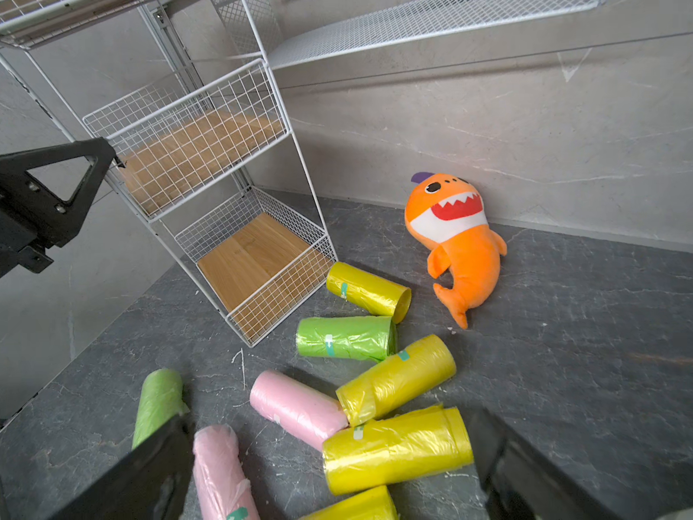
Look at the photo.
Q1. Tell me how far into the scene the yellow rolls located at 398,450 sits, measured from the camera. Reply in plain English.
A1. 28.1 centimetres.

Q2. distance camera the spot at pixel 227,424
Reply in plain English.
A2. The camera is 39.5 centimetres from the spot at pixel 227,424.

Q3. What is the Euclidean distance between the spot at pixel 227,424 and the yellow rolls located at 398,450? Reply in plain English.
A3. ~24.6 centimetres

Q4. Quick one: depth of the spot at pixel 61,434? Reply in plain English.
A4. Approximately 45.1 centimetres.

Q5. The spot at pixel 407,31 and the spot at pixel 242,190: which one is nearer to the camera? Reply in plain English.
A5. That's the spot at pixel 407,31.

